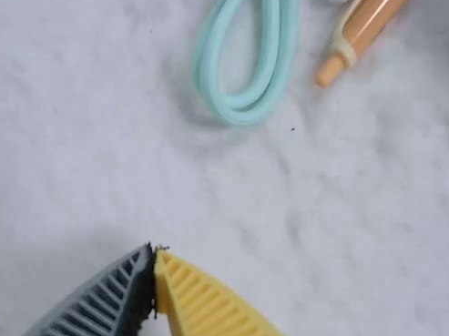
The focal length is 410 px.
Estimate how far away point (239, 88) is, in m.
0.169
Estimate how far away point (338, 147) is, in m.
0.166
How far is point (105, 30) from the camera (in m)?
0.173
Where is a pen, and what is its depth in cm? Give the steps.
Position in the image: (369, 23)
Edges: (348, 9), (379, 34)
Size in pixels = √((379 - 348)² + (34 - 9)²) = 40 px
Actual size ≈ 1.5 cm
Distance from the camera = focal length × actual size / size in pixels = 410 × 1.5 / 40 = 15.4 cm
